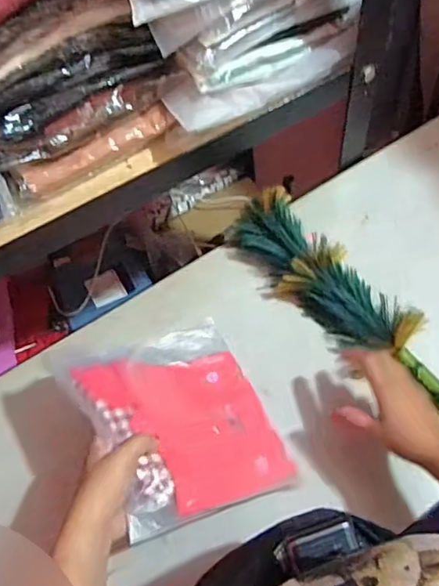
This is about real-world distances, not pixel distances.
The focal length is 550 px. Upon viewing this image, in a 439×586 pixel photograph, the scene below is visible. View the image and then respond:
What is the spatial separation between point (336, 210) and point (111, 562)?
557 mm

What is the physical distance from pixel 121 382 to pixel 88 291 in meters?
0.686

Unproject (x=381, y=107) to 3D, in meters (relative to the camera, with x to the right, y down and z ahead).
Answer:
(0.395, -0.452, 1.299)

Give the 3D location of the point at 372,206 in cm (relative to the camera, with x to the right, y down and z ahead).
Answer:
(23.3, -13.3, 82.4)

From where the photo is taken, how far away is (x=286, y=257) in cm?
77.3

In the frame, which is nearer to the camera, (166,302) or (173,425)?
(173,425)

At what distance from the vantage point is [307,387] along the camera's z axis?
72.2 cm

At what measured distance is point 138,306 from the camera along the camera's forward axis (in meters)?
0.842

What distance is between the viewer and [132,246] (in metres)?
1.320

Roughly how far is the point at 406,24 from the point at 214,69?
2.122ft

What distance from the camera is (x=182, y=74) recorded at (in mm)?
659

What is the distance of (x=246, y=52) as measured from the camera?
0.664 meters

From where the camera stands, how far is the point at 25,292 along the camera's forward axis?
1.276m

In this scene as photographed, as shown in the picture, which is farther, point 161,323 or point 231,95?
point 161,323

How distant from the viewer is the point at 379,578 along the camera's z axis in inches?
12.56

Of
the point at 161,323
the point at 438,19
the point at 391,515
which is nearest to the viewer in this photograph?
the point at 391,515

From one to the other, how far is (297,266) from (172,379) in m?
0.225

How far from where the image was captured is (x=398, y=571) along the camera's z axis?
0.317 metres

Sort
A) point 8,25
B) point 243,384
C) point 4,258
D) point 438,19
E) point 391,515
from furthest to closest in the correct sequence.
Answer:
point 4,258, point 438,19, point 243,384, point 391,515, point 8,25

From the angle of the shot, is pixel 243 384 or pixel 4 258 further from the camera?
pixel 4 258

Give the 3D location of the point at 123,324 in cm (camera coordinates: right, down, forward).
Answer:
(-14.1, 4.5, 83.5)

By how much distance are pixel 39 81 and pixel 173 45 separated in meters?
0.161

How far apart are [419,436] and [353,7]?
541mm
